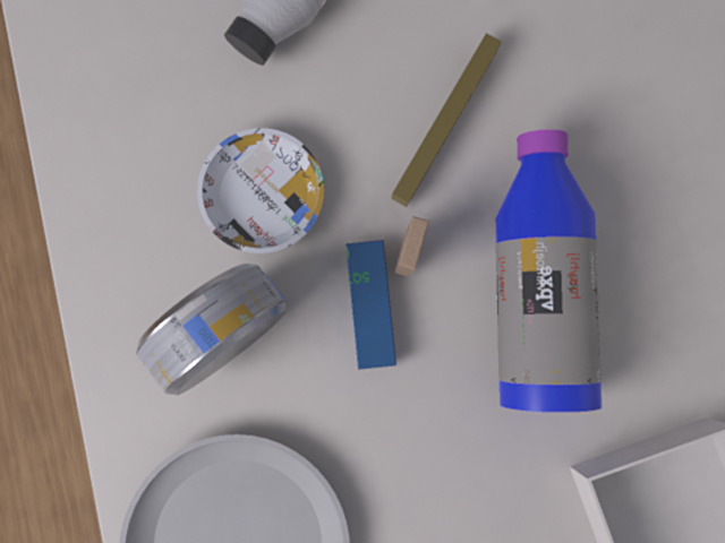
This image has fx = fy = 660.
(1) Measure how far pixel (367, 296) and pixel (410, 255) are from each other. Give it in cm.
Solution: 5.4
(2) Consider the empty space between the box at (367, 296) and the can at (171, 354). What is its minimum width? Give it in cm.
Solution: 4.1
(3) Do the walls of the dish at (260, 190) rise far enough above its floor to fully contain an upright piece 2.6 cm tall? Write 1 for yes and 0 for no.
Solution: 0
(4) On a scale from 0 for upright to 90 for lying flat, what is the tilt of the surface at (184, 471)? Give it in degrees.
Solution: 62
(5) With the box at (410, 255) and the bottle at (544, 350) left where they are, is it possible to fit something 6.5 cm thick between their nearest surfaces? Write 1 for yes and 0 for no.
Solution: 0
